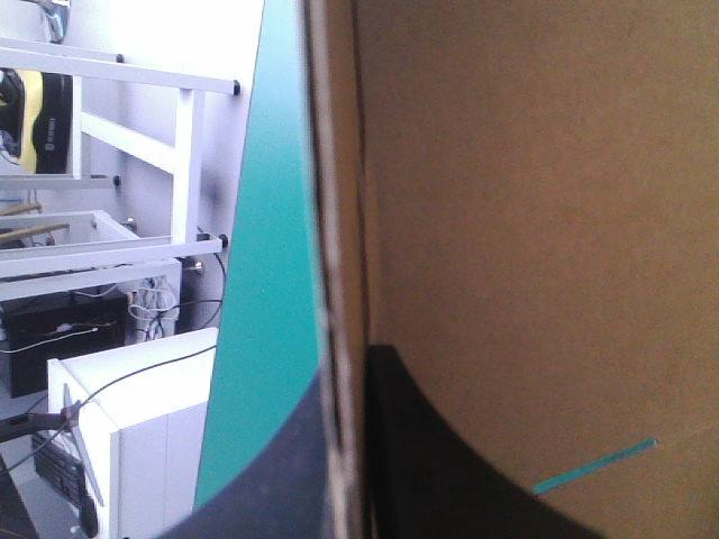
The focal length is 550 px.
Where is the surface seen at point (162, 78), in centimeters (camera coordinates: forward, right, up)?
(142.9, -49.3, 41.9)

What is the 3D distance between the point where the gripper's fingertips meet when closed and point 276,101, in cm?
41.0

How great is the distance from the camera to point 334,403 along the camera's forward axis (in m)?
0.091

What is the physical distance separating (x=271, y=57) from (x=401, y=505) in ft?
1.561

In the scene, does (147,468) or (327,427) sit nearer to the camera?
(327,427)

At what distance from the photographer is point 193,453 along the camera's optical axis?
4.686 feet

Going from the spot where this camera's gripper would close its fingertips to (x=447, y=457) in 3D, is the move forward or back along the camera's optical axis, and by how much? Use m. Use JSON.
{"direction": "back", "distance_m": 0.045}

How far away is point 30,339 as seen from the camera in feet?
6.751

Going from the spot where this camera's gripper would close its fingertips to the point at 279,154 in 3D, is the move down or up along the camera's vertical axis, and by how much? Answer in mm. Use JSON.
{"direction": "up", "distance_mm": 110}

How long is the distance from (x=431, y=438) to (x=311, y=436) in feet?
0.057

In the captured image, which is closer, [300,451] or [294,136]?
[300,451]

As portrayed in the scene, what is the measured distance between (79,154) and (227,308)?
7.501 ft

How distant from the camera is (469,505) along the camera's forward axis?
6.3 cm

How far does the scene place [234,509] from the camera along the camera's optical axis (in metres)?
0.064

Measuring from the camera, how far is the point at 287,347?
1.696 feet

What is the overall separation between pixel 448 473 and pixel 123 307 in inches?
87.53

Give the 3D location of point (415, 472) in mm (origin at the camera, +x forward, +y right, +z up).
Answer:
(72, 8, -30)

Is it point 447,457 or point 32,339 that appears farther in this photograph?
point 32,339

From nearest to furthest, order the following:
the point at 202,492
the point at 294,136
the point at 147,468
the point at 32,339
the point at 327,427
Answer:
the point at 327,427 < the point at 294,136 < the point at 202,492 < the point at 147,468 < the point at 32,339

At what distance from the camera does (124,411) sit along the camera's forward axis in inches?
52.59

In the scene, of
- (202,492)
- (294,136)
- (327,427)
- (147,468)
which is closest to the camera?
(327,427)

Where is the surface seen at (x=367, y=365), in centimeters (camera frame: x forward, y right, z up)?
(10.7, 0.2, -2.4)

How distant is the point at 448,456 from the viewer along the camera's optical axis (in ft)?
0.248

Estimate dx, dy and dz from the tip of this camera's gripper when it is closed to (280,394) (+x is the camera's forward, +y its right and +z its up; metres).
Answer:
(0.411, -0.073, -0.115)

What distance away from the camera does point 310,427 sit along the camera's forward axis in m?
0.084

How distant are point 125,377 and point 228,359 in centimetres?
102.4

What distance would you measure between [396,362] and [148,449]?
141.3 cm
